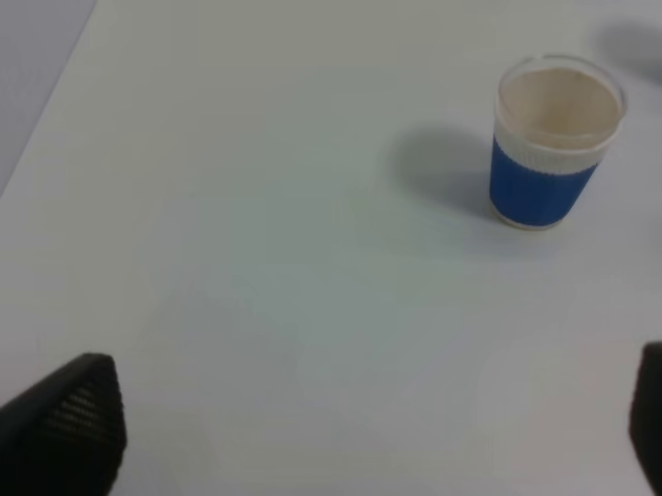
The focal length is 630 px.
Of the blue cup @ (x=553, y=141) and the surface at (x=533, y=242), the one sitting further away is the surface at (x=533, y=242).
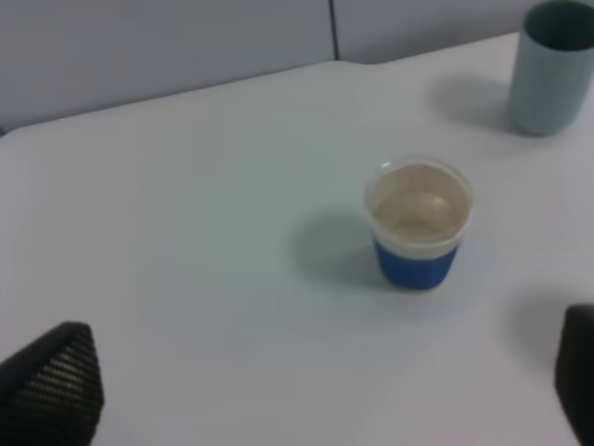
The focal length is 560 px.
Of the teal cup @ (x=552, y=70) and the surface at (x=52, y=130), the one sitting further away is the surface at (x=52, y=130).
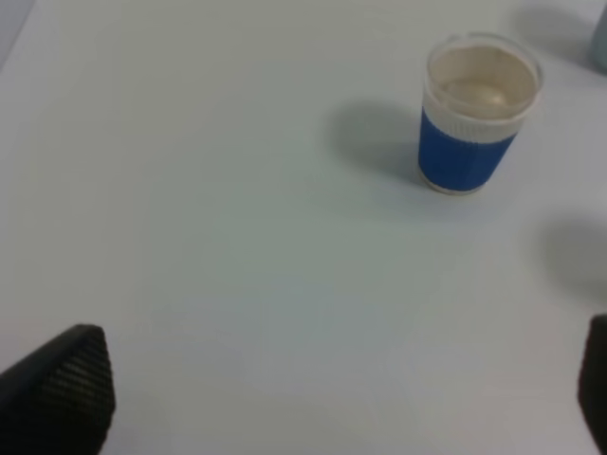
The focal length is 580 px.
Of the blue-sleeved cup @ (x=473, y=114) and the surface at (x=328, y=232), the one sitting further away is the surface at (x=328, y=232).
